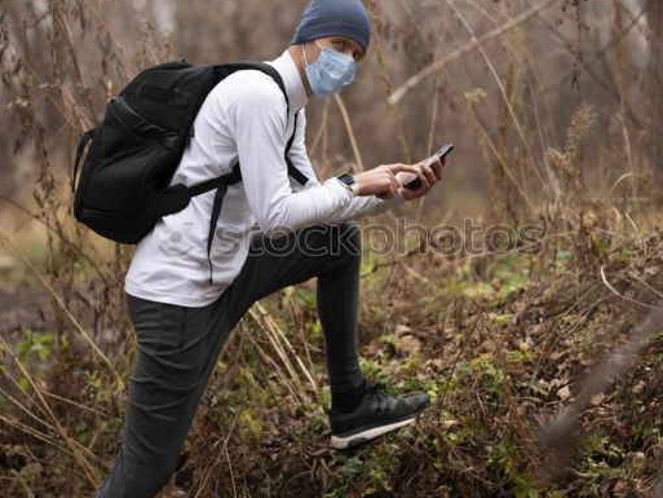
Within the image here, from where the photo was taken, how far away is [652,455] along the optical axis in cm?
734

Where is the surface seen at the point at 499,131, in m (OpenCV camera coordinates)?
(0.91, -0.64, 11.26)

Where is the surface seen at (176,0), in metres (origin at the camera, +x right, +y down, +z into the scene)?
(-2.04, -3.27, 27.31)

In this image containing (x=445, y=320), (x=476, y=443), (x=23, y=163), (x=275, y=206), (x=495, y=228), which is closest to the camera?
(x=275, y=206)

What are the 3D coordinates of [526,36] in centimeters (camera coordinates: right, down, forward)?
(106, -116, 1129)

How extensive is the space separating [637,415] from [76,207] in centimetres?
231

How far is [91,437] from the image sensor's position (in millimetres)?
9795

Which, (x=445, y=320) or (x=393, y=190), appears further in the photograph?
(x=445, y=320)

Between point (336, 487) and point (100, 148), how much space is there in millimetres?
2332

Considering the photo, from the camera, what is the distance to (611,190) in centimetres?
1029

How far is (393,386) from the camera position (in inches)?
363

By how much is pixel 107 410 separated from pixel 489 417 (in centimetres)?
244

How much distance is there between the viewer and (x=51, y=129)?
12.7 metres

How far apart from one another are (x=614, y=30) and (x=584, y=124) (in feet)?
4.74

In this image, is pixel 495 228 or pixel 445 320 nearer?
pixel 445 320

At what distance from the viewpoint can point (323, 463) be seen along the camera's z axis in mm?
8629

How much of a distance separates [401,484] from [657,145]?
1867 millimetres

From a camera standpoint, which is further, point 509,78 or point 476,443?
point 509,78

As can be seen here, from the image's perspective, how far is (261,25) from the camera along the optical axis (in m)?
27.2

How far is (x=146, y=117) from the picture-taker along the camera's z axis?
660cm

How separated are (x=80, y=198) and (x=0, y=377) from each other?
4.14 meters

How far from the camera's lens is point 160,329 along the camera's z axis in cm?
664

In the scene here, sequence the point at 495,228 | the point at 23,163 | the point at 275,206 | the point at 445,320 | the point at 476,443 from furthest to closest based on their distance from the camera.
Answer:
the point at 23,163 → the point at 495,228 → the point at 445,320 → the point at 476,443 → the point at 275,206
